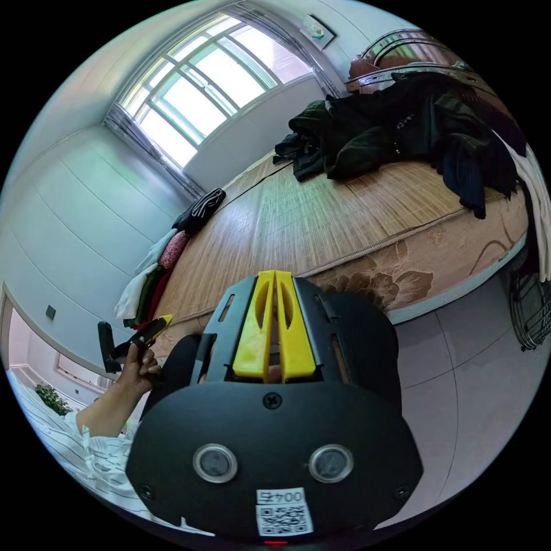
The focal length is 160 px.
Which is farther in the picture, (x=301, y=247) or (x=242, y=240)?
(x=242, y=240)

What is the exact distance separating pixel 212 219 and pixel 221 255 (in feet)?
2.073

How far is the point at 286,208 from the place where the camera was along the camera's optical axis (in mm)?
521

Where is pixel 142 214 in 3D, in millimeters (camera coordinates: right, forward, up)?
(-2068, 1815, 994)

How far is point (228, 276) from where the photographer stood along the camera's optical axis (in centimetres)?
49.5

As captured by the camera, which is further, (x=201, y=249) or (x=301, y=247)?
(x=201, y=249)

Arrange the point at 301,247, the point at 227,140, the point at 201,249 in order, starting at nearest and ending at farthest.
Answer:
1. the point at 301,247
2. the point at 201,249
3. the point at 227,140

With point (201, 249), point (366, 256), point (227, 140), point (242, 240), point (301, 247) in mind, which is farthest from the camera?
point (227, 140)

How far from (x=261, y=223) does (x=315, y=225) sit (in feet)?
0.809

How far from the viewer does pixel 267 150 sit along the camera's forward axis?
201.0 cm

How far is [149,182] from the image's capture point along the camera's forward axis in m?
1.968

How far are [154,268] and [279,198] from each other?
0.973m

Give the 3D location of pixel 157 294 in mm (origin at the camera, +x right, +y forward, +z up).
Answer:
(-824, 924, -96)

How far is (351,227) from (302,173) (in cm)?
44.2

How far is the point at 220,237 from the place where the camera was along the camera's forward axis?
75.4cm

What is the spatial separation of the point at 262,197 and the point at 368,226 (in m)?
0.586

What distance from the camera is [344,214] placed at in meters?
0.348

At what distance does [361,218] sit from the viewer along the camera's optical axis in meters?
0.311

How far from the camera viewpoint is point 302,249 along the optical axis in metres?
0.367

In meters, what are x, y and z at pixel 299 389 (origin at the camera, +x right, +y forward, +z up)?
(0.008, 0.049, -0.038)

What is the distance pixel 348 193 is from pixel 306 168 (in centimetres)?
33.7

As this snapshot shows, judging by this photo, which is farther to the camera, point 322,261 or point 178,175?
point 178,175

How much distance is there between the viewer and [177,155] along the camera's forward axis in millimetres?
2121
